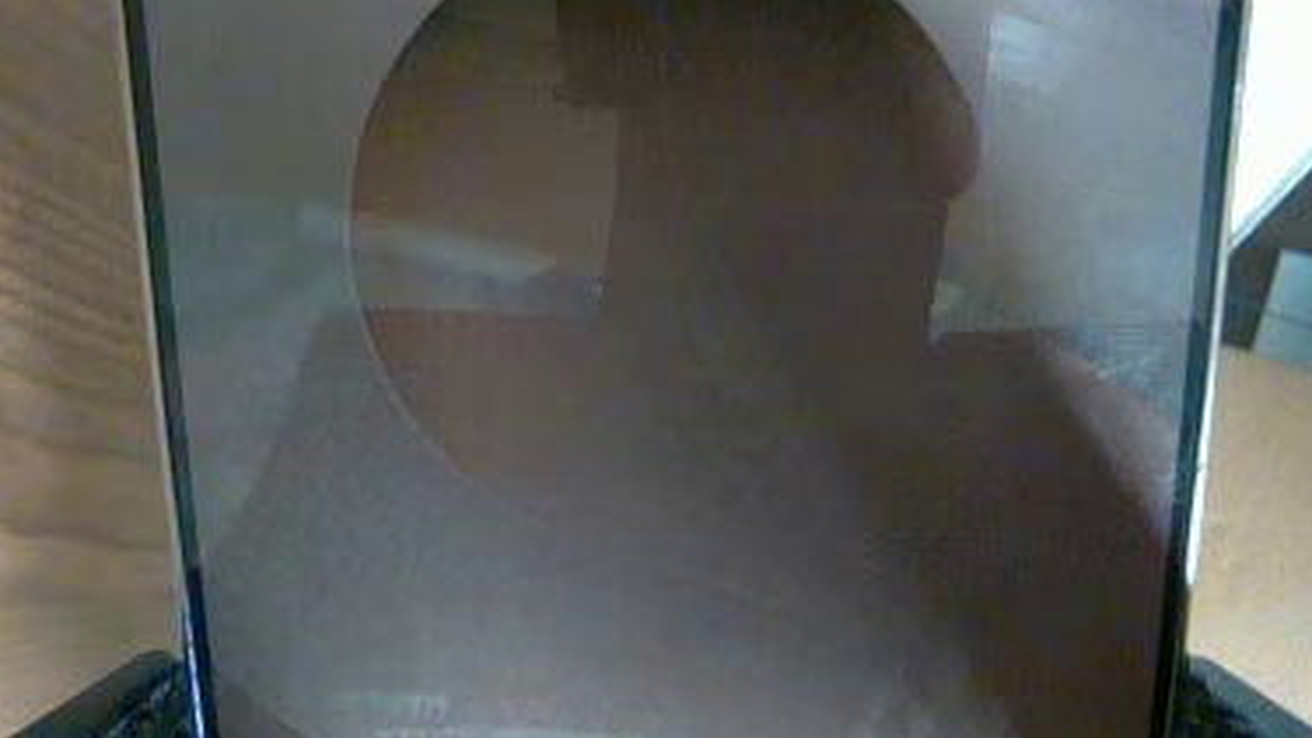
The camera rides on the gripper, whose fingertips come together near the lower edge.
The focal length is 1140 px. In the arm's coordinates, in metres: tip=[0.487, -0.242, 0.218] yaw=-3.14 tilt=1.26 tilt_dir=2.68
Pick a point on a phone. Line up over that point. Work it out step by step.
Phone: pixel (687, 5)
Going straight down, the gripper lands at: (666, 721)
Error right in the picture ≈ 0.029 m
Error up in the picture ≈ 0.049 m
Picture right, in the arm's axes = (cos(yaw), sin(yaw)) = (cos(-3.14), sin(-3.14)) = (-1.000, -0.002)
Picture up, in the arm's axes = (-sin(yaw), cos(yaw)) = (0.002, -1.000)
Move = error right × picture right + error up × picture up = 0.029 × (-1.000, -0.002) + 0.049 × (0.002, -1.000) = (-0.029, -0.049) m
Goal = tip + move = (0.487, -0.242) + (-0.029, -0.049) = (0.458, -0.291) m
Distance to move = √((-0.029)² + (-0.049)²) = 0.057 m
Lined up to begin with (within 0.02 m)? 0.057 ≥ 0.02, so no
